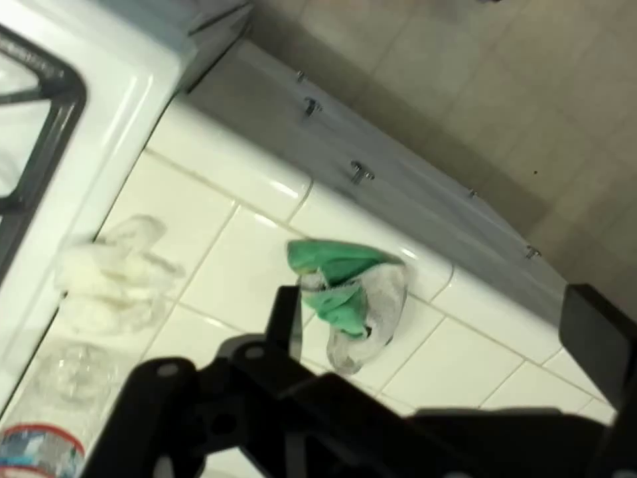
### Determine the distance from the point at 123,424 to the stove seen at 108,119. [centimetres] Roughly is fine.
As the crow flies, the point at 123,424 to the stove seen at 108,119 is 33 cm.

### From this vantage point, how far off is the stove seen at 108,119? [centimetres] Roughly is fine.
The z-distance from the camera to the stove seen at 108,119 is 37 cm.

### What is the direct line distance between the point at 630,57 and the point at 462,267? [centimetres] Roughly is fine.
Between the point at 630,57 and the point at 462,267, the distance is 130 cm.

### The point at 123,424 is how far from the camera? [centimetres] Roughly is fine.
The point at 123,424 has a depth from the camera of 9 cm.

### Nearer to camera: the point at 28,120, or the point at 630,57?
Between the point at 28,120 and the point at 630,57, the lens is nearest to the point at 28,120.

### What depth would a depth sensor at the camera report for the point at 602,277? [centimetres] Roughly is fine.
The camera is separated from the point at 602,277 by 168 cm.

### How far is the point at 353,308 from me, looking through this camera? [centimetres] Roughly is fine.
The depth at the point at 353,308 is 40 cm.

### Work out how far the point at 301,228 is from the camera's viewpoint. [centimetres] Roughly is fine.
The point at 301,228 appears at a camera distance of 41 cm.

